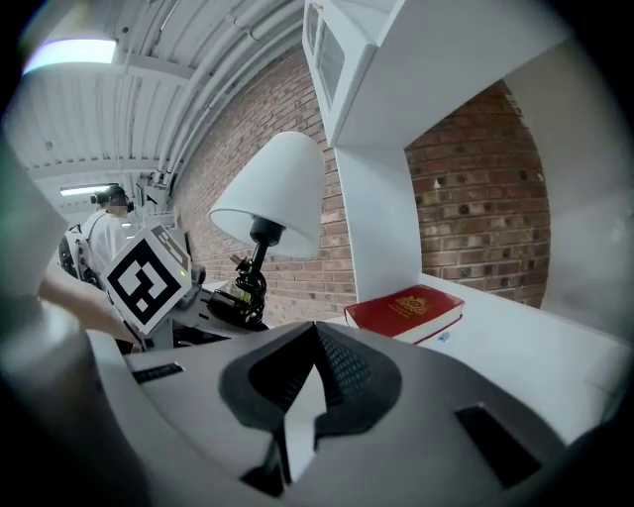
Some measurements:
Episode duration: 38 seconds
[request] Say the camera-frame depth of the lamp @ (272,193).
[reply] 14.7 cm
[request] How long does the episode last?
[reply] 38 seconds
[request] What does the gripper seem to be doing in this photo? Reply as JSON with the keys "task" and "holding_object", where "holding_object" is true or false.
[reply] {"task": "reaching toward a desk or shelf area", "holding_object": false}
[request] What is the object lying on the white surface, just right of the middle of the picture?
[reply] It is a thick red book with a gold emblem on its cover.
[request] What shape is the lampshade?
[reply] It is a tapered cone shape with a flat top, wider at the open end.
